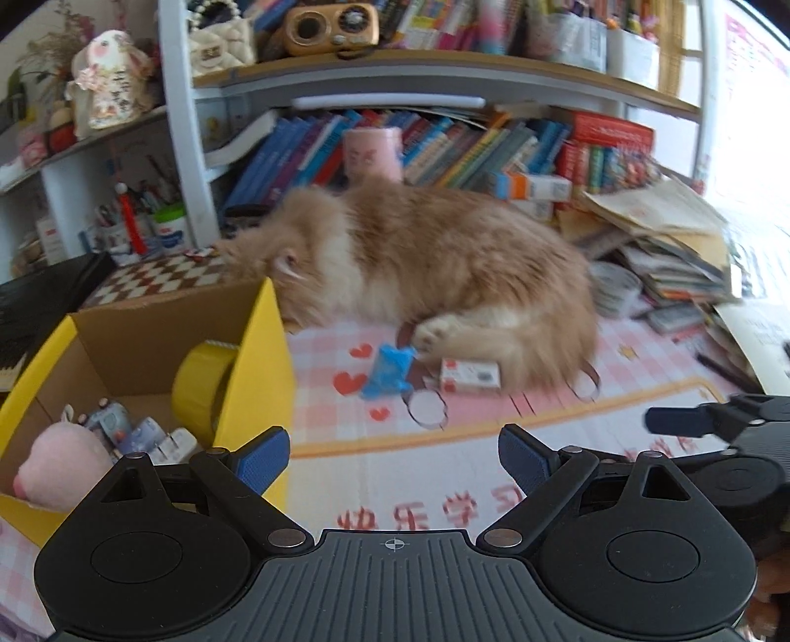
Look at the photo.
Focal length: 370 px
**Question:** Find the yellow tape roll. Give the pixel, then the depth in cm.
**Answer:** (202, 380), 24.8 centimeters

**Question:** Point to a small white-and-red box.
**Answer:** (469, 376)

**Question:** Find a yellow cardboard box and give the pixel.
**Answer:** (263, 355)

